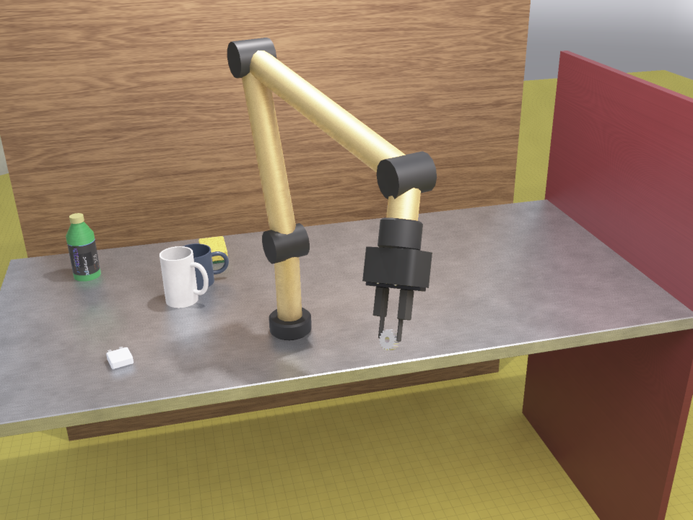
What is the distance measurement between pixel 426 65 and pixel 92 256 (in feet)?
3.46

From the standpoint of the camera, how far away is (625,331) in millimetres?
1527

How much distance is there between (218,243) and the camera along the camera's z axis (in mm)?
1846

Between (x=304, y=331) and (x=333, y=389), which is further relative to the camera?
(x=333, y=389)

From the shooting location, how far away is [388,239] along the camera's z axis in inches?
45.40

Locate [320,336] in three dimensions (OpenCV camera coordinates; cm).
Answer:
(-5.2, 15.1, 151.2)

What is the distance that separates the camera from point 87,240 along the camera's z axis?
5.594 ft

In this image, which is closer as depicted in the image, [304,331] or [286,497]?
[304,331]

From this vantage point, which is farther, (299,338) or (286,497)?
(286,497)

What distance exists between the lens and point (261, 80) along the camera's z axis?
1.34 metres

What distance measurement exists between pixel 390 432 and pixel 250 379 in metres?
1.12

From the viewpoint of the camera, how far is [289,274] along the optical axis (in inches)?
57.14

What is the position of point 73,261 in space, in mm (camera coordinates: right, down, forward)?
(-616, 2, 1720)

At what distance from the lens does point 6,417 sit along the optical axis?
129.7 centimetres

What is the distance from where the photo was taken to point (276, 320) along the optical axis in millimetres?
1501

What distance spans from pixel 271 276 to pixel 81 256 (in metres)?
0.43

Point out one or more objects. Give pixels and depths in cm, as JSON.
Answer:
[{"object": "gear", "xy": [385, 339], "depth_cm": 117.6}, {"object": "mug", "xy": [180, 276], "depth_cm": 159.2}]

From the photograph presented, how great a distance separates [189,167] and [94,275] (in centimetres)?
48.3
